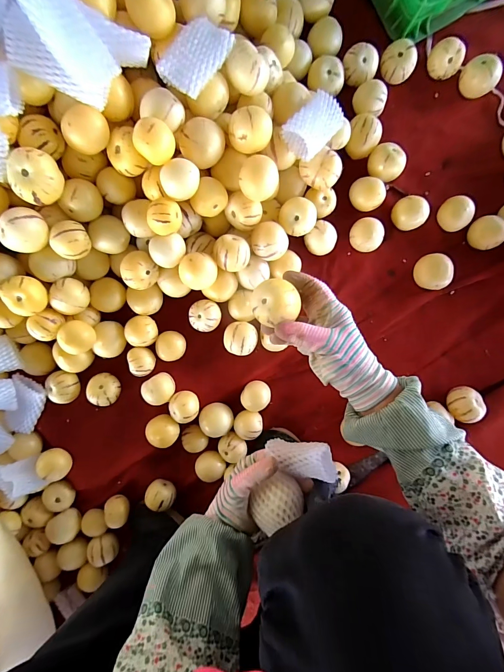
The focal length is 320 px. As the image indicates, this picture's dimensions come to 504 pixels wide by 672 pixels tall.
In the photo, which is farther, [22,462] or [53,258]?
[22,462]

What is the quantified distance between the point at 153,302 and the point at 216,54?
0.309 meters

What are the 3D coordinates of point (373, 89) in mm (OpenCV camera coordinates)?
(176, -357, 470)

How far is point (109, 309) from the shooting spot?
1.592ft

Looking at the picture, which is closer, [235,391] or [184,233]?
[184,233]

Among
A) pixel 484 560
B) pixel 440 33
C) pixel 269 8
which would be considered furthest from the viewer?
pixel 440 33

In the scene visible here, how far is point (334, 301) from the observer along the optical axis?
0.357 m

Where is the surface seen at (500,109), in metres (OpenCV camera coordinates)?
(0.388, -0.354, 0.507)

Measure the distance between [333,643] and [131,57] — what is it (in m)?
0.502

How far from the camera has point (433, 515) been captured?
0.324m

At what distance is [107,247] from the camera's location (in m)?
0.440

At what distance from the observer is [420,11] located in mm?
448

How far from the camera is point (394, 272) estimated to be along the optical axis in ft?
1.741

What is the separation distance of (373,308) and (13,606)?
68.0cm

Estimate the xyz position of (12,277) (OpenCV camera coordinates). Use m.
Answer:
(-0.302, -0.074, 0.410)

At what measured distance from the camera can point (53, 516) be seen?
558 mm

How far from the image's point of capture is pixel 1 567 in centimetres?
44.2

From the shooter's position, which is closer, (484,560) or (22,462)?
(484,560)

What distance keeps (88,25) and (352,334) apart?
0.401 meters

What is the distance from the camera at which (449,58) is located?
1.550 feet

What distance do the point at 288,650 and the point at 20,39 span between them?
51.6 centimetres

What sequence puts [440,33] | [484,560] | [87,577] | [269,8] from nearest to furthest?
[484,560] → [269,8] → [440,33] → [87,577]

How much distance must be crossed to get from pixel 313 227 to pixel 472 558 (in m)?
0.414
